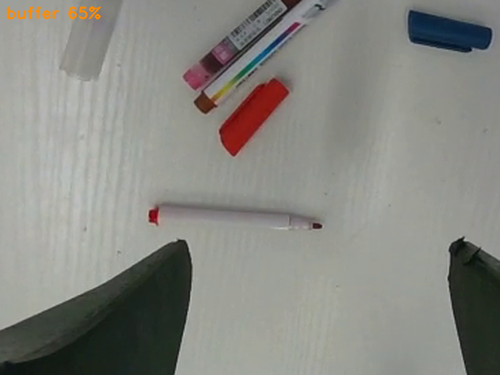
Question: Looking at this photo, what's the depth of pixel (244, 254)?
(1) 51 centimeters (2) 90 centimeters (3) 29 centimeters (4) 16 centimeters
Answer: (3)

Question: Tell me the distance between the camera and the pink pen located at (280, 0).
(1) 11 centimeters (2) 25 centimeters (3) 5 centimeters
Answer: (2)

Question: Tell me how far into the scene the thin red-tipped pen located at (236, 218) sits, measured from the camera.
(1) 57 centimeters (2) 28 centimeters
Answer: (2)

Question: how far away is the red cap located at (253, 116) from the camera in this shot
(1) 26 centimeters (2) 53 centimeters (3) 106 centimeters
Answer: (1)

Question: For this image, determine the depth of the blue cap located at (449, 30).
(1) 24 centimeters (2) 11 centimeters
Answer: (1)

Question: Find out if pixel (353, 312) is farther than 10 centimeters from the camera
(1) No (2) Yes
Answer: (2)

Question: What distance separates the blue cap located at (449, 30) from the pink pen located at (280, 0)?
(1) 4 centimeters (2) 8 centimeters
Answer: (2)

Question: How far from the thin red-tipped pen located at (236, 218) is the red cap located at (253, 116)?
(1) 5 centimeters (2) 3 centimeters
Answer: (1)

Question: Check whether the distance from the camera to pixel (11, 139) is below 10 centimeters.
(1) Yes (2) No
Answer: (2)

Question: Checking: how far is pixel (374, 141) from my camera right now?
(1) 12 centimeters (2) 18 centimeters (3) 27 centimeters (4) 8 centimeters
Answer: (3)

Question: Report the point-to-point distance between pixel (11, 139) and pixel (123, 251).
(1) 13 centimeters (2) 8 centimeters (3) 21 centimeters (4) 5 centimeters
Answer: (2)

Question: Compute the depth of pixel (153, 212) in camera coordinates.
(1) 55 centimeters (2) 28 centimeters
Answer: (2)

